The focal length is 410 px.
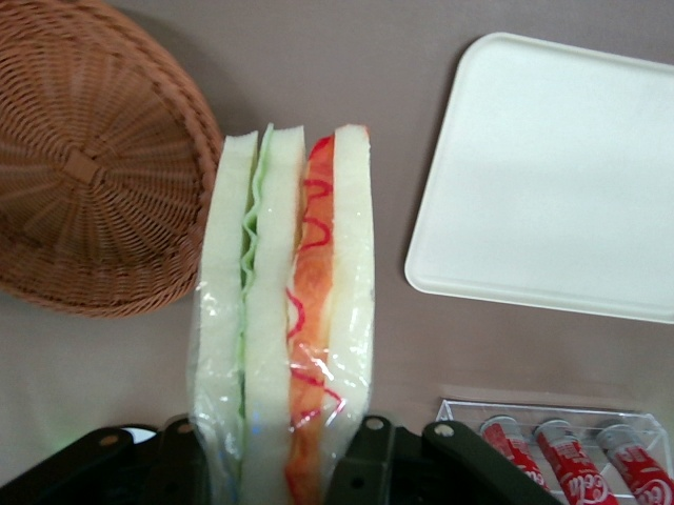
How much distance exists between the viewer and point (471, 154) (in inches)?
15.78

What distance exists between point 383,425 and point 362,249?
5.0 centimetres

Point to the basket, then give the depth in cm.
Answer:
(90, 158), 38.0 cm

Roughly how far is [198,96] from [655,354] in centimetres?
62.2

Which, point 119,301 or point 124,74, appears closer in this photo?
point 124,74

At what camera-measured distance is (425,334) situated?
50.7 centimetres

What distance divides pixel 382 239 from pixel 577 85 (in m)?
0.234

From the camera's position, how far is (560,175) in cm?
41.6

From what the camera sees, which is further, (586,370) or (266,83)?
(586,370)

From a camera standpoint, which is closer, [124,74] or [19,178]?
[124,74]

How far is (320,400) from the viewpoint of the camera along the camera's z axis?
0.345 ft

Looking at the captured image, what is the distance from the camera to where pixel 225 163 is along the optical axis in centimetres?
13.1

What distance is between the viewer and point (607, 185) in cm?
42.3

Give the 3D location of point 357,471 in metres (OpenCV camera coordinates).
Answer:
(0.004, 0.047, 0.089)

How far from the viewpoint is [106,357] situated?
0.511 meters

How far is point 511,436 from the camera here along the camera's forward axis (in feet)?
1.823

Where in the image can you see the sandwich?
(285, 305)

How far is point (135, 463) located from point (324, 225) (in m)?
0.081

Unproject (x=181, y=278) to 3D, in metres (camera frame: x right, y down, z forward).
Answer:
(-0.157, 0.020, 0.404)
